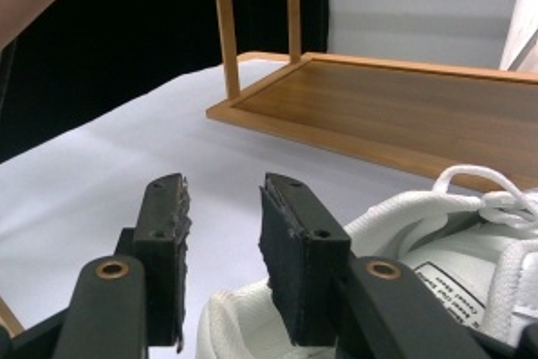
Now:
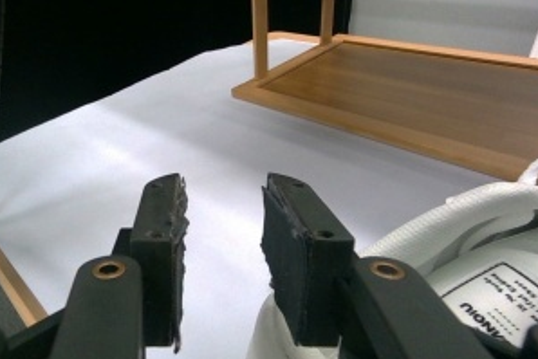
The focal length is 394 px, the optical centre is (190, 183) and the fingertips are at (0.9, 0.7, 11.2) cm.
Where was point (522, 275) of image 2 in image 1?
[443, 272]
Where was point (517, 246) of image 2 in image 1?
[444, 246]
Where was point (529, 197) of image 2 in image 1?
[434, 203]
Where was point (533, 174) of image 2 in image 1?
[444, 182]
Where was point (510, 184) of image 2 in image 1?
[418, 192]
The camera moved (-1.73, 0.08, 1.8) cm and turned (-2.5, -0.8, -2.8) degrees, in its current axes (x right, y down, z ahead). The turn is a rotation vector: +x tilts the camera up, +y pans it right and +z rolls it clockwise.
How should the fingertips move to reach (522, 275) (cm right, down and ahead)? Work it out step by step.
In image 1: (443, 272)
Lens distortion: small
Without the rotation = (443, 272) rotated by (2.5, 0.8, 2.8) degrees = (444, 267)
Disparity in x = 444 − 522 = -78 px
Pixels from centre = 444 − 190 = 254 px
Depth = (focal length × move right − pixels from centre × move ahead) ÷ disparity = (394 × (-1.73) − 254 × 1.8) ÷ (-78) = (-681.62 − 457.2) ÷ (-78) = -1138.82 ÷ (-78) = 14.6 cm
Right of the camera = (x − centre x) × depth ÷ focal length = (522 − 190) × 14.6 ÷ 394 = 12.3 cm
Down from the camera = (y − centre y) × depth ÷ focal length = (275 − 183) × 14.6 ÷ 394 = 3.4 cm
Offset = (right, down, depth) − fingertips = (12.3, 3.4, 14.6) − (0.9, 0.7, 11.2) = (11.4, 2.7, 3.4) cm
Is that point where the fingertips would close? no
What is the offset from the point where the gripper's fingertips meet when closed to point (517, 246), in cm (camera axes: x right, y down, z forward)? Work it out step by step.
In image 1: (444, 246)
Lens distortion: small
Without the rotation = (444, 246) rotated by (2.5, 0.8, 2.8) degrees = (447, 241)
Disparity in x = 447 − 517 = -70 px
Pixels from centre = 447 − 190 = 257 px
Depth = (focal length × move right − pixels from centre × move ahead) ÷ disparity = (394 × (-1.73) − 257 × 1.8) ÷ (-70) = (-681.62 − 462.6) ÷ (-70) = -1144.22 ÷ (-70) = 16.3 cm
Right of the camera ≈ 13.7 cm
Down from the camera ≈ 2.6 cm
Offset = (right, down, depth) − fingertips = (13.7, 2.6, 16.3) − (0.9, 0.7, 11.2) = (12.8, 1.9, 5.1) cm
Is that point where the fingertips would close? no
